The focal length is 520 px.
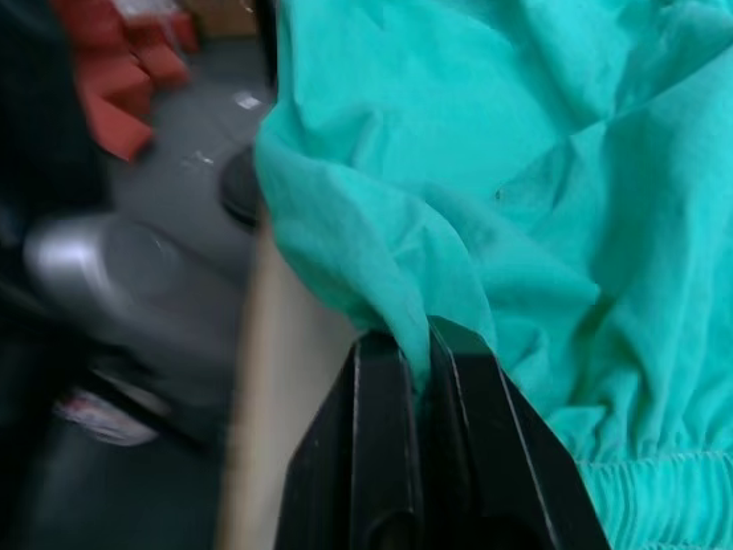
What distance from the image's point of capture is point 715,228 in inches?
4.48

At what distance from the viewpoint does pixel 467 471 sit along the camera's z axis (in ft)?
0.20

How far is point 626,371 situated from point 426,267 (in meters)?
0.05

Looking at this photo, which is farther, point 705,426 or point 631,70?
point 631,70

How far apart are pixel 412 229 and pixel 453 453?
0.05 metres

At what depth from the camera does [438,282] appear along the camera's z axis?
4.10 inches

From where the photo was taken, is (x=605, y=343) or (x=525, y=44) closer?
(x=605, y=343)

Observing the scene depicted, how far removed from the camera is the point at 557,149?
0.501 feet

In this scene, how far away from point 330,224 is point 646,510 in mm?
79

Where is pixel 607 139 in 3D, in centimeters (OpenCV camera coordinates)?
(7.0, -3.9, 14.7)

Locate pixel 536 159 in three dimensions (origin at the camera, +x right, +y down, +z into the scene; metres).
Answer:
(0.051, -0.035, 0.155)

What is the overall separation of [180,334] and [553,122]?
1.058 feet

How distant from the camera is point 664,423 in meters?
0.10

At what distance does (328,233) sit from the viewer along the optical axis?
96 millimetres

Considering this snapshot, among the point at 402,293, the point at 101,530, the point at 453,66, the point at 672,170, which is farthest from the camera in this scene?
the point at 101,530

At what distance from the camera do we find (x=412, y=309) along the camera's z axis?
82 millimetres

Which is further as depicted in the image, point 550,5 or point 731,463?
point 550,5

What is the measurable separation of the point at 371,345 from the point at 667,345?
6.4 centimetres

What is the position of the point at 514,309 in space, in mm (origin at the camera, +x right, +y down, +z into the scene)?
(33, 8, 113)

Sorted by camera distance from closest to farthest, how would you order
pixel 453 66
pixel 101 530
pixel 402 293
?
pixel 402 293 < pixel 453 66 < pixel 101 530

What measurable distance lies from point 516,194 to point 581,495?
100mm

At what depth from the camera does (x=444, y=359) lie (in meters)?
0.07

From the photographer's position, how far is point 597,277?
120 mm
